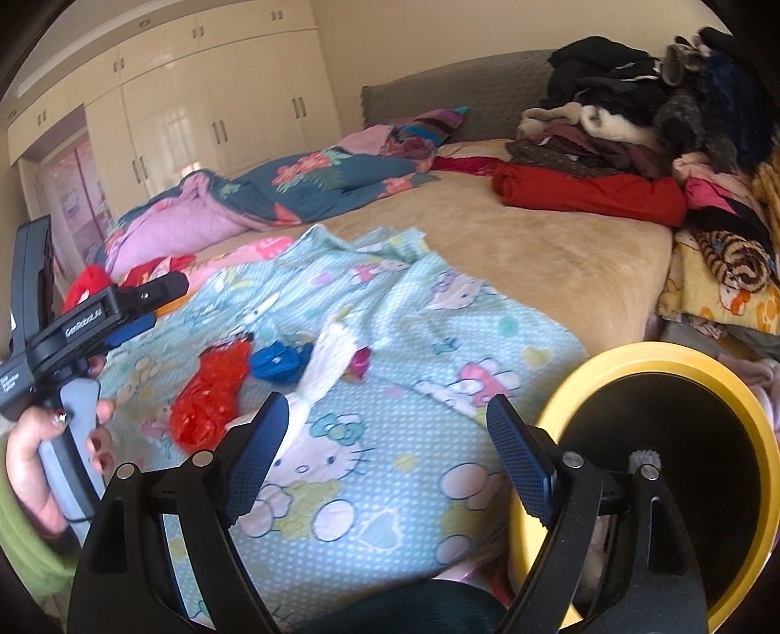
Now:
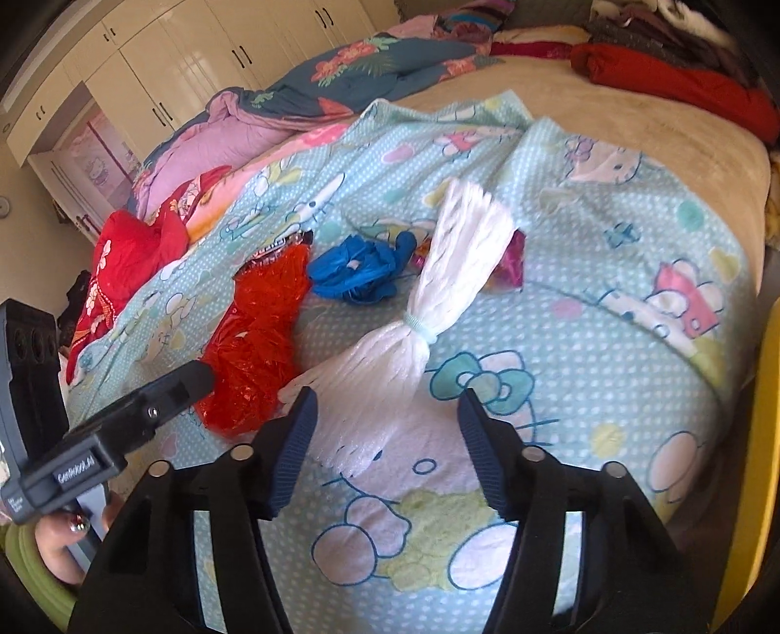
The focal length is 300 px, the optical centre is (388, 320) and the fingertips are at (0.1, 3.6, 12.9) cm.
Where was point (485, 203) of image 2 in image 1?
[342, 333]
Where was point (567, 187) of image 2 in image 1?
[422, 314]
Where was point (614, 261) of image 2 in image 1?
[434, 363]
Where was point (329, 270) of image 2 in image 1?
[261, 361]
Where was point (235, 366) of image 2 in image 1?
[202, 409]
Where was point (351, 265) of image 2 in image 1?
[275, 360]
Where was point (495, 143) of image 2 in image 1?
[388, 276]
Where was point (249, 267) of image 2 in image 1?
[210, 351]
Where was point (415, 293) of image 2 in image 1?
[302, 379]
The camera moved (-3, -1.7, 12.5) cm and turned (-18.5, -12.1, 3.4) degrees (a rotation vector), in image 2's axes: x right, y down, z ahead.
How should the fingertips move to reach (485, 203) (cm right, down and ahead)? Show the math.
Same point in image 1: (342, 333)
Lens distortion: too large to triangulate
Depth ≈ 11.5 cm
Right of the camera ≈ 4.1 cm
Down from the camera ≈ -4.9 cm
Offset = (right, down, depth) − fingertips = (4.1, -4.9, 11.5) − (0.1, 3.6, 12.9) = (4.0, -8.5, -1.4) cm
Between the fingers? no
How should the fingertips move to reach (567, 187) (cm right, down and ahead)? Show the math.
Same point in image 1: (422, 314)
Lens distortion: too large to triangulate
Depth ≈ 17.6 cm
Right of the camera ≈ 13.2 cm
Down from the camera ≈ -9.8 cm
Offset = (right, down, depth) − fingertips = (13.2, -9.8, 17.6) − (0.1, 3.6, 12.9) = (13.1, -13.4, 4.7) cm
Between the fingers? no
